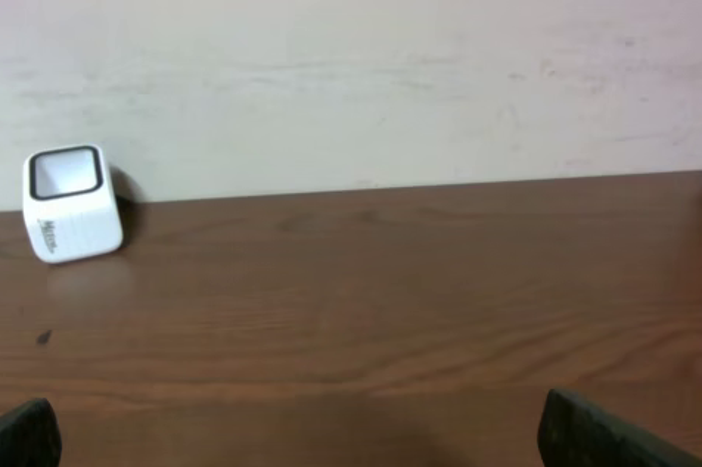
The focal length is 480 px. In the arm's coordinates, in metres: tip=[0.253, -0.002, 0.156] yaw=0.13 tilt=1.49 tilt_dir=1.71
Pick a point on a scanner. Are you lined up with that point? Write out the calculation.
Scanner: at (71, 202)
Going straight down, the gripper lands: below the picture
Offset right in the picture ≈ -0.220 m
Offset up in the picture ≈ 0.363 m
Picture right, in the arm's axes = (cos(yaw), sin(yaw)) = (cos(0.13), sin(0.13)) = (0.992, 0.130)
Picture up, in the arm's axes = (-sin(yaw), cos(yaw)) = (-0.130, 0.992)
Move = offset right * picture right + offset up * picture up = -0.220 * (0.992, 0.130) + 0.363 * (-0.130, 0.992) = (-0.265, 0.331) m
New position = tip + move = (0.253, -0.002) + (-0.265, 0.331) = (-0.012, 0.329) m
Distance to move = sqrt((-0.265)^2 + 0.331^2) = 0.424 m
Lined up (within 0.02 m)? 0.424 >= 0.02, so no
